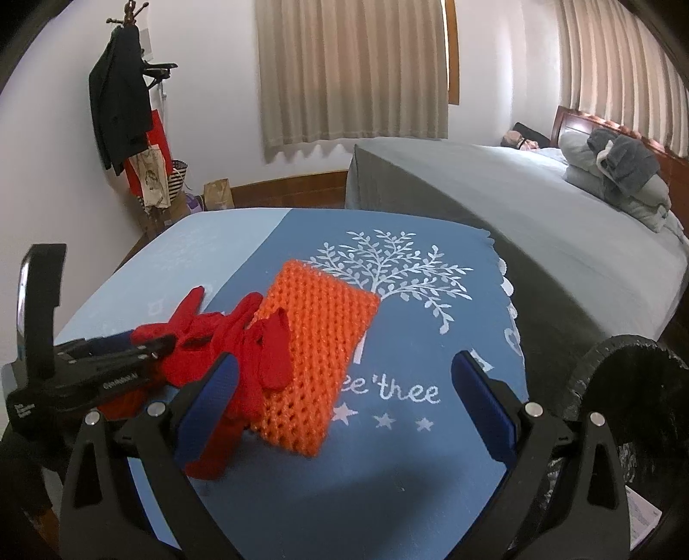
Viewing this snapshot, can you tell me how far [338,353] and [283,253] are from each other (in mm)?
191

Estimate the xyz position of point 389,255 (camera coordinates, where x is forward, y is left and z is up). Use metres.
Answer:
(0.319, -0.053, 0.034)

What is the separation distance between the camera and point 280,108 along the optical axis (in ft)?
5.206

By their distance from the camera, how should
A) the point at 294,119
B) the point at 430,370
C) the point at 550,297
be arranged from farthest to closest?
the point at 294,119 > the point at 550,297 > the point at 430,370

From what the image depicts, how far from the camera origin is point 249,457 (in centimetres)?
13.7

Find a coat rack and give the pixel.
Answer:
(130, 14)

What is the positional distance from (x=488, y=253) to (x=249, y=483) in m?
0.362

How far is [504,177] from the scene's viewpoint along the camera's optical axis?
0.831m

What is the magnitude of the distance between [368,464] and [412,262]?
23.0 cm

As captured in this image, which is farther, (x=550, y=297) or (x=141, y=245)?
(x=141, y=245)

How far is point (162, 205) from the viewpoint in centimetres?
112.8

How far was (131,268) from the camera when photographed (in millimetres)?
337

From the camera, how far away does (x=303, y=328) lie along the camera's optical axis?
19.0 cm

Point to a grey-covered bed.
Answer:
(538, 216)

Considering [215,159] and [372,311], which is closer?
[372,311]

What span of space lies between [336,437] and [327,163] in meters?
2.125

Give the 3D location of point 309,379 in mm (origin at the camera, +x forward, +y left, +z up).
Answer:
(162, 24, -63)

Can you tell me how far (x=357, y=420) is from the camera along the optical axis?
16.1 cm

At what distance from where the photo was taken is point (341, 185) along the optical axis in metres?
2.094
